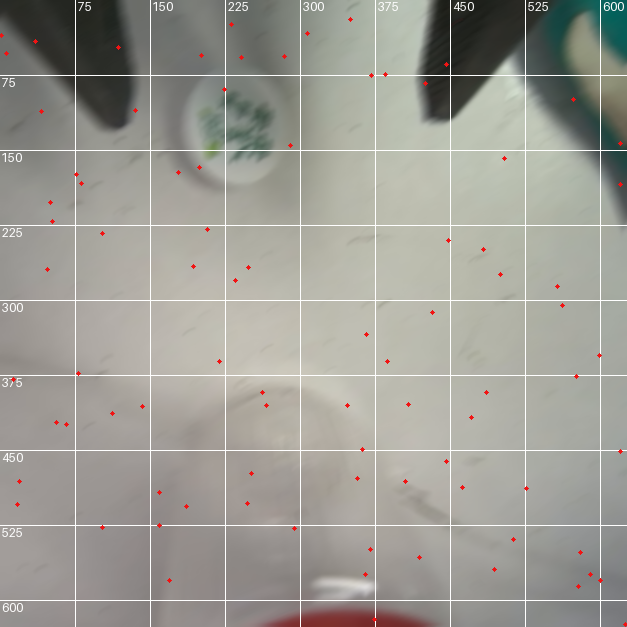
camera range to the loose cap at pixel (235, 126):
0.131m
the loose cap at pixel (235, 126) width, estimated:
0.030m
